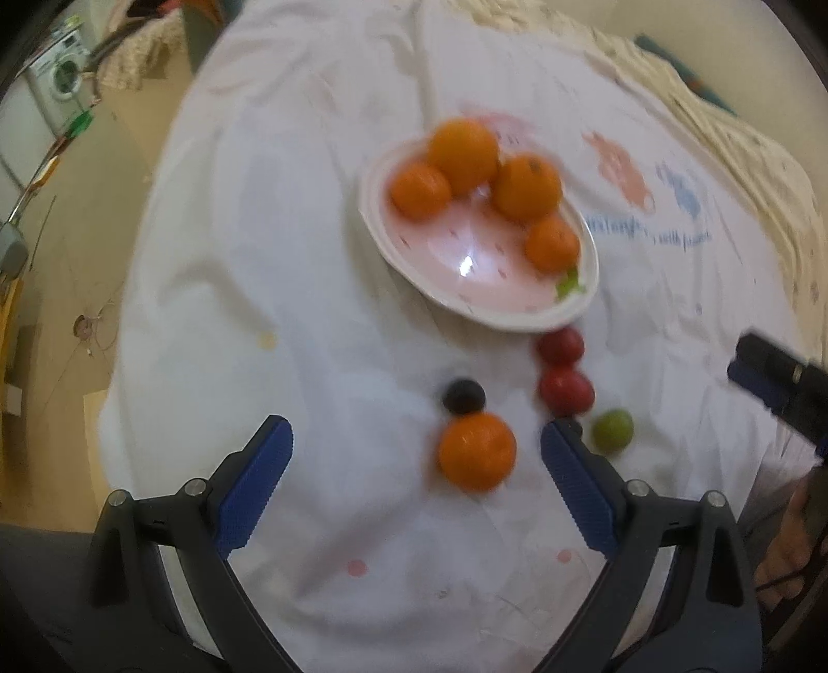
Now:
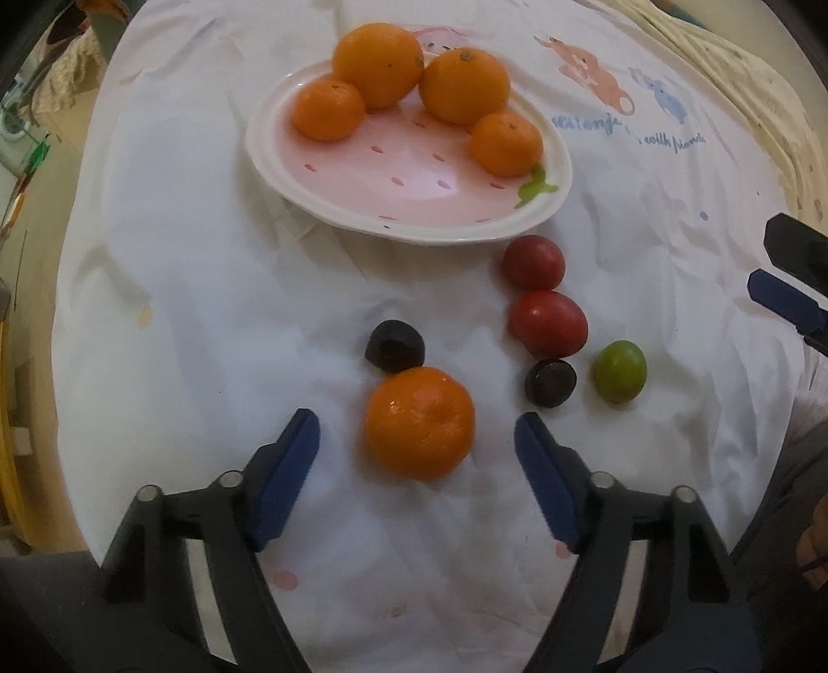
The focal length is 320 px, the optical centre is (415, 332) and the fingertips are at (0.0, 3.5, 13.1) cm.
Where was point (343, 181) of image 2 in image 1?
[429, 258]
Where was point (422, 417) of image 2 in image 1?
[487, 446]
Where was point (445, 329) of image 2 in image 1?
[495, 387]
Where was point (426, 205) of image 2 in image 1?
[490, 290]
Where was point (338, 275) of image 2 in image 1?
[425, 336]
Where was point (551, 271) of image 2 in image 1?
[574, 353]
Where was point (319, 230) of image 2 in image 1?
[412, 297]
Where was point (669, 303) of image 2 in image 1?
[658, 381]
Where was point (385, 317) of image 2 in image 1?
[458, 374]
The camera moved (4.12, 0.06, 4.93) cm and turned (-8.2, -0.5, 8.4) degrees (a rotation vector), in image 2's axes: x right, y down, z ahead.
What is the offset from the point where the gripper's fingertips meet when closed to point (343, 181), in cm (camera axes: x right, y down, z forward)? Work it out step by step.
In image 1: (429, 258)
Lens distortion: too large to triangulate
Estimated depth ≈ 15.9 cm
Right of the camera ≈ -4.0 cm
Down from the camera ≈ -8.3 cm
Offset = (right, down, depth) - fingertips = (-4.0, -8.3, 15.9) - (0.0, 3.5, 13.1) = (-4.0, -11.8, 2.8) cm
Between the fingers? no
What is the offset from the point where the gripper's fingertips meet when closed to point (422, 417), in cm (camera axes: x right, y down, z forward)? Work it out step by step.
In image 1: (487, 446)
Lens distortion: too large to triangulate
Estimated depth ≈ 10.6 cm
Right of the camera = (x - centre x) × depth / focal length = (422 - 415) × 10.6 / 320 = 0.2 cm
Down from the camera = (y - centre y) × depth / focal length = (417 - 332) × 10.6 / 320 = 2.8 cm
Offset = (right, down, depth) - fingertips = (0.2, 2.8, 10.6) - (0.0, 3.5, 13.1) = (0.2, -0.7, -2.5) cm
Between the fingers? maybe
